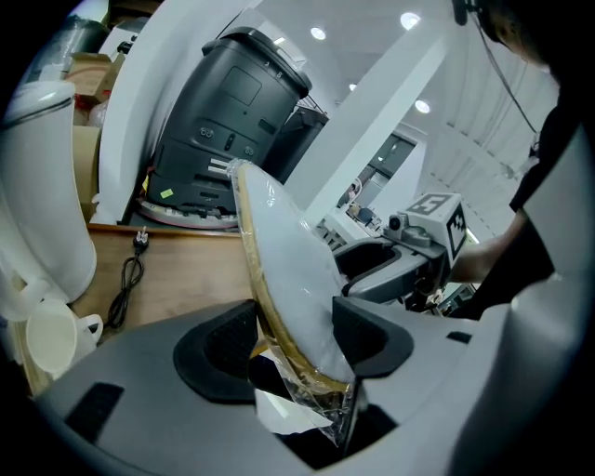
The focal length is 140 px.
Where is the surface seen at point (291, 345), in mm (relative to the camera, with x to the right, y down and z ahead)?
(-3, 75, 80)

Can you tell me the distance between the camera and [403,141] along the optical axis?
14.581 feet

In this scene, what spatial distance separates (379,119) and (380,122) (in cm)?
2.0

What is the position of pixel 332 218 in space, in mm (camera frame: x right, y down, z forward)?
(225, -94, 844)

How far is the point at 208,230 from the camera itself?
0.790m

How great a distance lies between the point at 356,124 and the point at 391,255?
0.689 m

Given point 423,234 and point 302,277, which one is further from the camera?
point 423,234

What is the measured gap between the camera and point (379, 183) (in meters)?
5.200

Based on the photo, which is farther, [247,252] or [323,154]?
[323,154]

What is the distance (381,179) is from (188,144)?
6518 mm

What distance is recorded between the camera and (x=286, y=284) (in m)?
0.094

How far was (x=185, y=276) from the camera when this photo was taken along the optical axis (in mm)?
228

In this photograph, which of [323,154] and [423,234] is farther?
[323,154]

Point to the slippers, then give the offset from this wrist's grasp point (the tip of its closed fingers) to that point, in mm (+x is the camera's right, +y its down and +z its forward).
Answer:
(284, 270), offset (-16, -28, -12)

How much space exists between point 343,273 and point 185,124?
0.754m

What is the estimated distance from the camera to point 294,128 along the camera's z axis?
35.59 inches

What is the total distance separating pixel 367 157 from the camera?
644 mm

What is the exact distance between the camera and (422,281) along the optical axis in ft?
0.405

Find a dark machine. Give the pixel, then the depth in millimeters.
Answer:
(223, 121), 471 millimeters
